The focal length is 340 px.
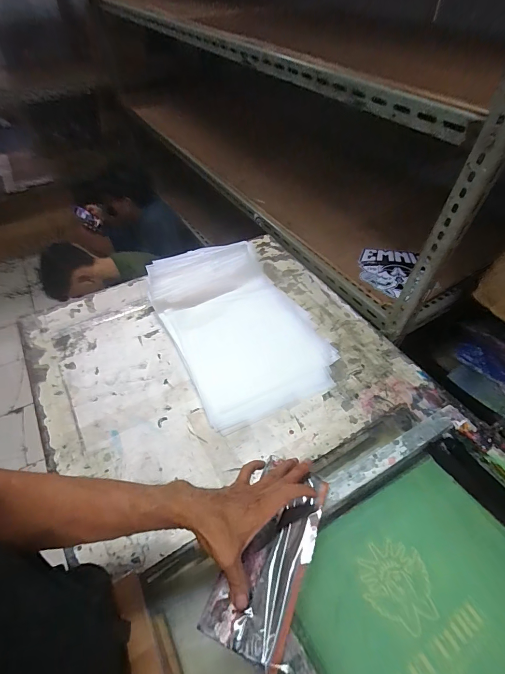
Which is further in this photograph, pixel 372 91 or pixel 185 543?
pixel 372 91

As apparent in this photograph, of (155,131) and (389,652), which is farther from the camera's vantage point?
(155,131)

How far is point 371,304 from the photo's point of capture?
799 millimetres

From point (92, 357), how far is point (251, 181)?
0.943 m

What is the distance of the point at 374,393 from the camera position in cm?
67.2

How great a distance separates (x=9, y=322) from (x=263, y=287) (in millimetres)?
1674

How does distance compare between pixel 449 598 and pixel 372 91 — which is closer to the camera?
pixel 449 598

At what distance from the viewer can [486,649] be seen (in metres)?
0.406

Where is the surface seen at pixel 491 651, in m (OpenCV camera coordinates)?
(0.294, 0.385, 0.405)

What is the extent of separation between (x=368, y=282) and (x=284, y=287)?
0.210m

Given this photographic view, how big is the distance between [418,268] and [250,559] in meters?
0.546

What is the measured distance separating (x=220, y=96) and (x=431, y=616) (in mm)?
1334

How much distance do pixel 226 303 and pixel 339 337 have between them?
0.905 feet

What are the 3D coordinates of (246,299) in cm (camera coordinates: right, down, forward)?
(-1.3, -8.9, 81.2)

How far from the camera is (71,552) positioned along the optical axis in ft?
1.628

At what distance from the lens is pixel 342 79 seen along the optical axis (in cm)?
63.5

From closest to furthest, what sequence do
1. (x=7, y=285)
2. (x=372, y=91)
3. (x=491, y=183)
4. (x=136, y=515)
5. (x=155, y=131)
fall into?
(x=136, y=515) < (x=491, y=183) < (x=372, y=91) < (x=155, y=131) < (x=7, y=285)

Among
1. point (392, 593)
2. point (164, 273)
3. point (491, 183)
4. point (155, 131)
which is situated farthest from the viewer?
point (155, 131)

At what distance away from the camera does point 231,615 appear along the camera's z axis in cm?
37.3

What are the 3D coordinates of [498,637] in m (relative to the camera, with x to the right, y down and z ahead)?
(0.310, 0.378, 0.416)

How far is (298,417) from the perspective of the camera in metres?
0.643

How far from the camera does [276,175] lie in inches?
49.21

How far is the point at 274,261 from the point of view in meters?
0.963
